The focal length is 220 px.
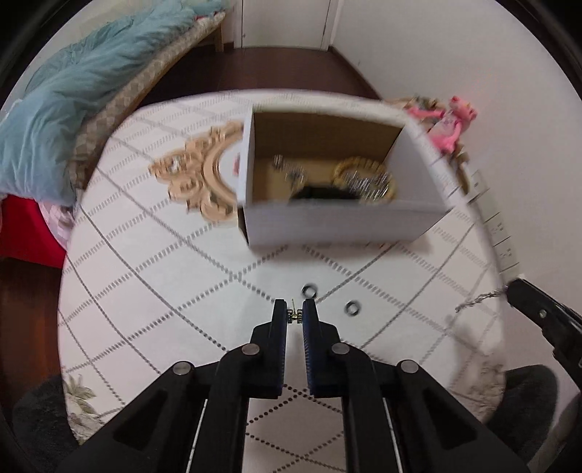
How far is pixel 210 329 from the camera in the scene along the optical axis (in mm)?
171

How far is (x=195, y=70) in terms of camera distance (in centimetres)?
122.0

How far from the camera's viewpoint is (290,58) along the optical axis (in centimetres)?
142.0

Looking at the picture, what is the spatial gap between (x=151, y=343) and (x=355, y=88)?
174.1cm

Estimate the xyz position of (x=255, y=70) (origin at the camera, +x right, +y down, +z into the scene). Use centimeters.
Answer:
(-26.9, -129.4, 124.3)

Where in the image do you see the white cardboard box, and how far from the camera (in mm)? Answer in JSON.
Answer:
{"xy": [346, 222], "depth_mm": 174}

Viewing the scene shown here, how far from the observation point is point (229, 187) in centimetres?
23.1

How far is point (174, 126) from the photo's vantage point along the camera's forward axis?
0.270m

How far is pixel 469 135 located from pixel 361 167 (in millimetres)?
713

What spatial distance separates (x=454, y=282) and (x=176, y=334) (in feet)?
0.987

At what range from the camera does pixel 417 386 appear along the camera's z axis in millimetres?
50

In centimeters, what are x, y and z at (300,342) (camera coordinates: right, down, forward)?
(0.7, 8.1, 17.6)

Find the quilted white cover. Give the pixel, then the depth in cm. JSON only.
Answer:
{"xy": [164, 262], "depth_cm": 18.9}

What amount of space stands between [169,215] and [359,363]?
0.731 feet

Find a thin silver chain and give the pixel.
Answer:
(480, 299)

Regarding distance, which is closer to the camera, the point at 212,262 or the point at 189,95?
the point at 212,262

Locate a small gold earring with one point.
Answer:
(294, 316)

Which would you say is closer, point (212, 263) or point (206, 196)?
point (212, 263)

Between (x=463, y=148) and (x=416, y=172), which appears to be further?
(x=463, y=148)

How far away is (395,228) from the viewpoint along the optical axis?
19.2 centimetres

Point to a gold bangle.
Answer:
[364,175]

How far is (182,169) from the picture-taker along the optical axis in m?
0.237
